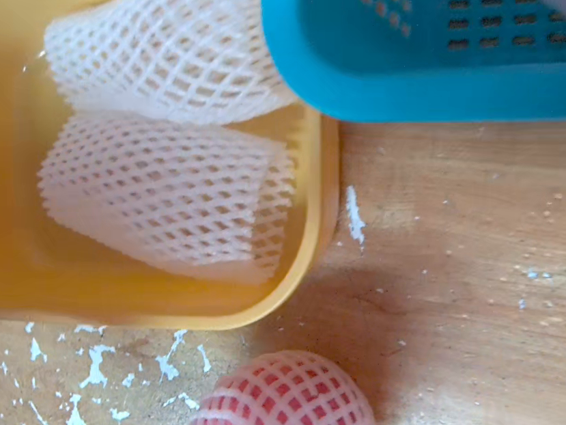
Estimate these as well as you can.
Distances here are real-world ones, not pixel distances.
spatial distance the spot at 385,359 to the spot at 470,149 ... 11cm
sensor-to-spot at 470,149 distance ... 22cm
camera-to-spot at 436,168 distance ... 22cm
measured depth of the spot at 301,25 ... 14cm
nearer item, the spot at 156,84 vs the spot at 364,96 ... the spot at 364,96
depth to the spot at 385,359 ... 23cm
